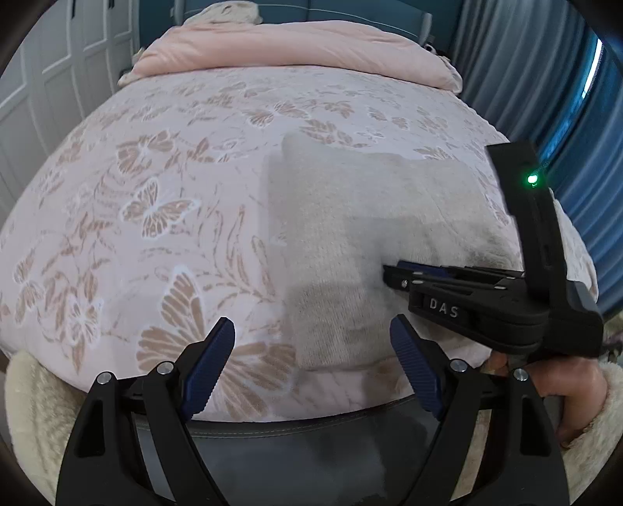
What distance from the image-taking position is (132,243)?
0.698 feet

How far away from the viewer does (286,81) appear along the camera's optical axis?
23.30 inches

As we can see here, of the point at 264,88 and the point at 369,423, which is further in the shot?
the point at 264,88

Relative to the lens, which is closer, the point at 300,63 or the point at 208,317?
the point at 208,317

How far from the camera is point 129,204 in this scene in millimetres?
243

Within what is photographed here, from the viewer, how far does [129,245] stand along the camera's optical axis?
21.0cm

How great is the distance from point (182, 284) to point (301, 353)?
0.410 feet

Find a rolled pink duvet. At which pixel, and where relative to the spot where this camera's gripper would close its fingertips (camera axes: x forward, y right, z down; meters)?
(296, 50), offset (0.573, -0.057, -0.845)

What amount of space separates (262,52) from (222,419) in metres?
1.057

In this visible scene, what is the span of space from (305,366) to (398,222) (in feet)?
0.513

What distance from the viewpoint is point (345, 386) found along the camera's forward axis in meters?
0.182

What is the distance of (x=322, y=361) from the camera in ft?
0.532

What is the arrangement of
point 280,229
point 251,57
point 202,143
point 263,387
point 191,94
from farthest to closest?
1. point 251,57
2. point 191,94
3. point 202,143
4. point 280,229
5. point 263,387

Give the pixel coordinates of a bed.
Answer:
[163, 202]

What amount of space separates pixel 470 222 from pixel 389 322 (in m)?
0.162

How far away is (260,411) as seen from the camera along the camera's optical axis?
16.5 cm

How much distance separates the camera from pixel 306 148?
0.267 m

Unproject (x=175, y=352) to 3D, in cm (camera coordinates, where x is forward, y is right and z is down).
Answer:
(16.6, -11.4, 8.3)

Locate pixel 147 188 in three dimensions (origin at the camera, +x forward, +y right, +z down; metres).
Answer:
(0.264, -0.223, -0.088)
